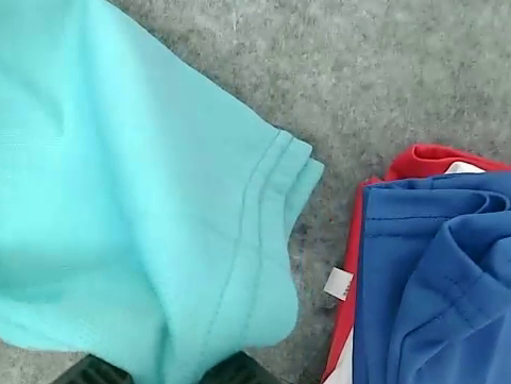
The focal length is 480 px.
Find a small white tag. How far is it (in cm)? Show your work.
Pixel: (338, 284)
Edges: (333, 296), (343, 270)
Size in the image = sqrt((343 - 333)^2 + (296 - 270)^2) = 28 px
Physical size: about 1.5 cm
Distance = focal length * physical size / size in the image = 480 * 1.5 / 28 = 25.7 cm
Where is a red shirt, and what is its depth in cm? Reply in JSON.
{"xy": [420, 159], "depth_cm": 22.0}
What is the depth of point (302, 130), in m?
0.25
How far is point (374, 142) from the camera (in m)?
0.26
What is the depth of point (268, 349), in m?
0.27
